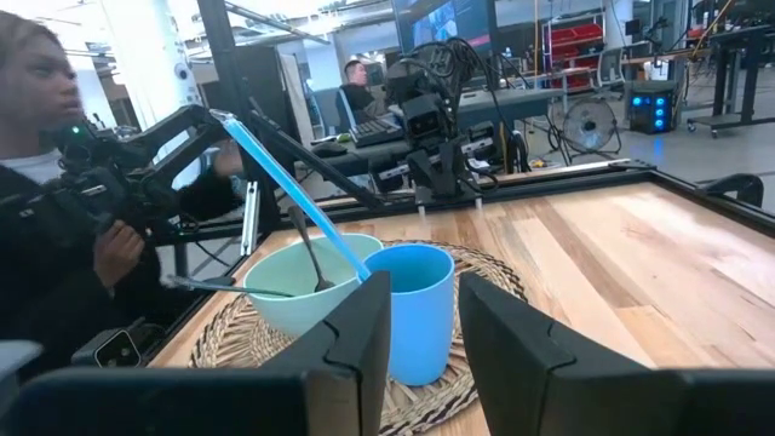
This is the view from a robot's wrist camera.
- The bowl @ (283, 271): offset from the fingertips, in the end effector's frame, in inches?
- 5.2 inches to the left, 6.2 inches down and 12.0 inches forward
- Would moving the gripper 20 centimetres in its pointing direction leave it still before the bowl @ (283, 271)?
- yes
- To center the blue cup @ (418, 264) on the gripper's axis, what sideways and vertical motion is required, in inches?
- 0.5 inches to the right and 3.9 inches down
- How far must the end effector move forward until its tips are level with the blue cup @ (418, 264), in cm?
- 20.9 centimetres
